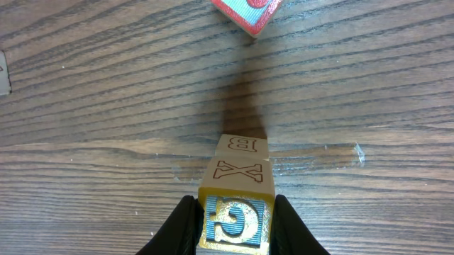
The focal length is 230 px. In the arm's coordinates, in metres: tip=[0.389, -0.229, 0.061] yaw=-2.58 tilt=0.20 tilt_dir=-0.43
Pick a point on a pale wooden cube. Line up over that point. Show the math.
Pale wooden cube: at (235, 145)
Where the gripper would land: (225, 209)
Gap right in the picture ≈ 0.001 m
Gap up in the picture ≈ 0.011 m
Picture right, in the arm's axes = (cos(yaw), sin(yaw)) = (cos(-2.58), sin(-2.58)) = (-0.846, -0.533)
Picture up, in the arm's axes = (-sin(yaw), cos(yaw)) = (0.533, -0.846)
Move = gap right * picture right + gap up * picture up = 0.001 * (-0.846, -0.533) + 0.011 * (0.533, -0.846) = (0.005, -0.010) m
Target = tip + move = (0.389, -0.229) + (0.005, -0.010) = (0.394, -0.239) m
Length of the move = sqrt(0.005^2 + (-0.010)^2) = 0.011 m
Lined up before moving (within 0.02 m)? 0.011 < 0.02, so yes
